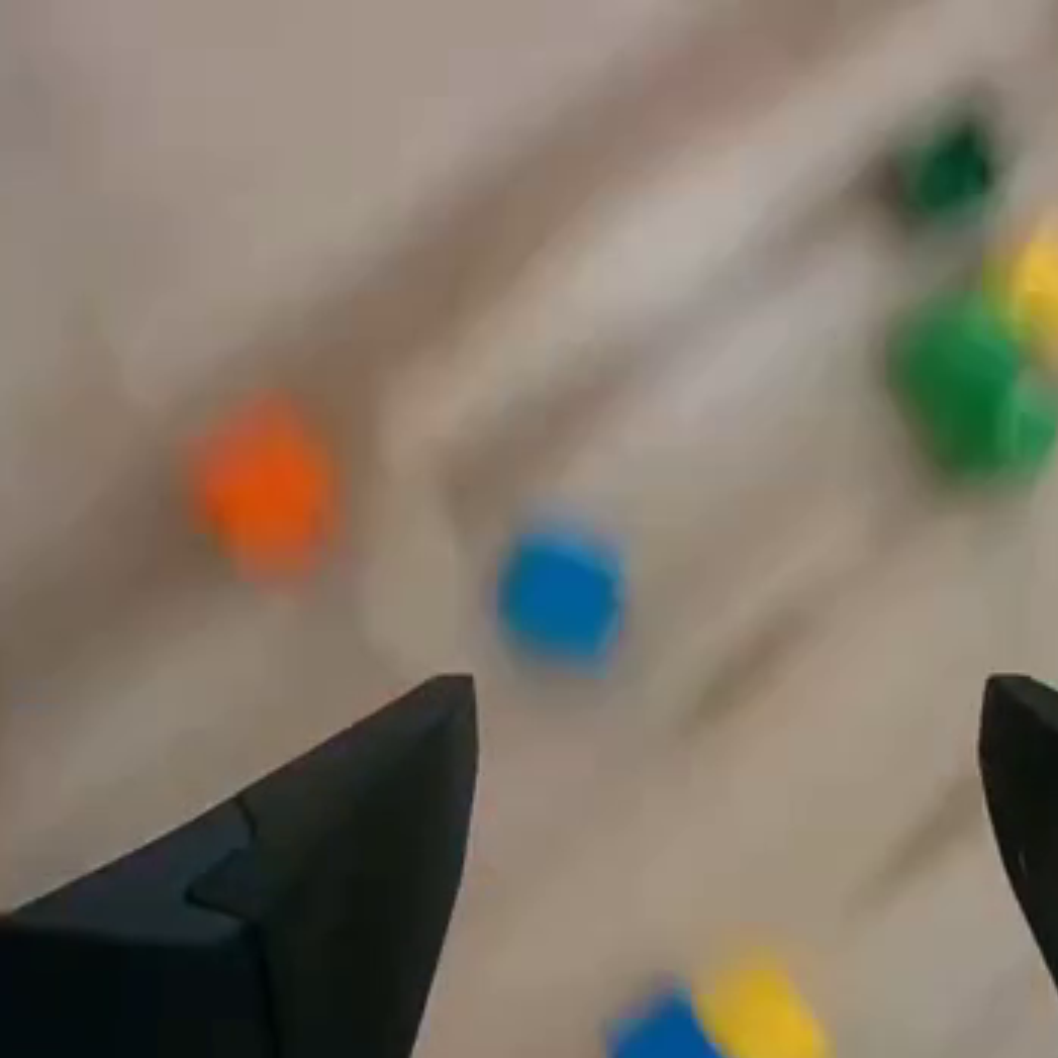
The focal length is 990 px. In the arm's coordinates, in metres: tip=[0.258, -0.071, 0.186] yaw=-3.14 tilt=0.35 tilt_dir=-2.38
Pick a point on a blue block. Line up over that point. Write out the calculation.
Blue block: pixel (559, 601)
Spot straight below the gripper: (517, 551)
Gap right in the image ≈ 0.011 m
Gap up in the image ≈ -0.015 m
Image right, in the arm's axes = (cos(yaw), sin(yaw)) = (cos(-3.14), sin(-3.14)) = (-1.000, -0.002)
Image up, in the arm's axes = (-sin(yaw), cos(yaw)) = (0.002, -1.000)
Move = gap right × image right + gap up × image up = 0.011 × (-1.000, -0.002) + (-0.015) × (0.002, -1.000) = (-0.011, 0.015) m
Target = tip + move = (0.258, -0.071) + (-0.011, 0.015) = (0.247, -0.056) m
Length of the move = √((-0.011)² + 0.015²) = 0.019 m
Lined up before the move (within 0.02 m)? 0.019 < 0.02, so yes
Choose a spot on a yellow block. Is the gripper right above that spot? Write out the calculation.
Yellow block: pixel (1050, 277)
Spot straight below the gripper: (517, 551)
Gap right in the image ≈ 0.168 m
Gap up in the image ≈ 0.085 m
Image right, in the arm's axes = (cos(yaw), sin(yaw)) = (cos(-3.14), sin(-3.14)) = (-1.000, -0.002)
Image up, in the arm's axes = (-sin(yaw), cos(yaw)) = (0.002, -1.000)
Move = gap right × image right + gap up × image up = 0.168 × (-1.000, -0.002) + 0.085 × (0.002, -1.000) = (-0.168, -0.085) m
Target = tip + move = (0.258, -0.071) + (-0.168, -0.085) = (0.090, -0.156) m
Length of the move = √((-0.168)² + (-0.085)²) = 0.188 m
Lined up (within 0.02 m)? 0.188 ≥ 0.02, so no
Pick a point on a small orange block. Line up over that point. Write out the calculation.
Small orange block: pixel (262, 465)
Spot straight below the gripper: (517, 551)
Gap right in the image ≈ -0.072 m
Gap up in the image ≈ 0.027 m
Image right, in the arm's axes = (cos(yaw), sin(yaw)) = (cos(-3.14), sin(-3.14)) = (-1.000, -0.002)
Image up, in the arm's axes = (-sin(yaw), cos(yaw)) = (0.002, -1.000)
Move = gap right × image right + gap up × image up = -0.072 × (-1.000, -0.002) + 0.027 × (0.002, -1.000) = (0.072, -0.027) m
Target = tip + move = (0.258, -0.071) + (0.072, -0.027) = (0.330, -0.098) m
Length of the move = √(0.072² + (-0.027)²) = 0.077 m
Lined up before the move (within 0.02 m)? 0.077 ≥ 0.02, so no
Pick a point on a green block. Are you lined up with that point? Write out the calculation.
Green block: pixel (983, 404)
Spot straight below the gripper: (517, 551)
Gap right in the image ≈ 0.151 m
Gap up in the image ≈ 0.045 m
Image right, in the arm's axes = (cos(yaw), sin(yaw)) = (cos(-3.14), sin(-3.14)) = (-1.000, -0.002)
Image up, in the arm's axes = (-sin(yaw), cos(yaw)) = (0.002, -1.000)
Move = gap right × image right + gap up × image up = 0.151 × (-1.000, -0.002) + 0.045 × (0.002, -1.000) = (-0.151, -0.045) m
Target = tip + move = (0.258, -0.071) + (-0.151, -0.045) = (0.107, -0.116) m
Length of the move = √((-0.151)² + (-0.045)²) = 0.158 m
Lined up (within 0.02 m)? 0.158 ≥ 0.02, so no
